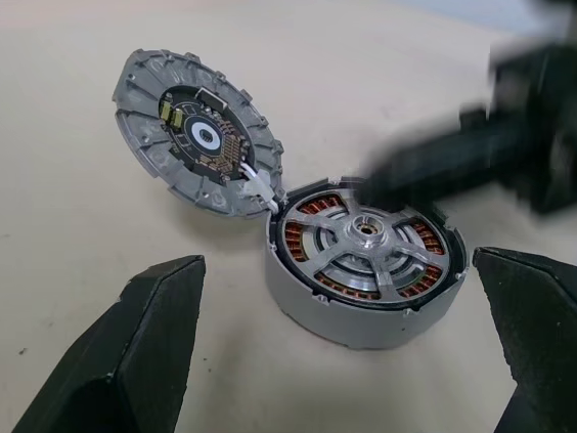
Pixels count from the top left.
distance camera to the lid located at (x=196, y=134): 7.1 inches
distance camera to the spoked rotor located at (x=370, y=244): 7.0 inches
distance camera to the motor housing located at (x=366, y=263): 6.7 inches
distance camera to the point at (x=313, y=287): 6.3 inches
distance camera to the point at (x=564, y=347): 2.7 inches
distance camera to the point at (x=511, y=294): 3.4 inches
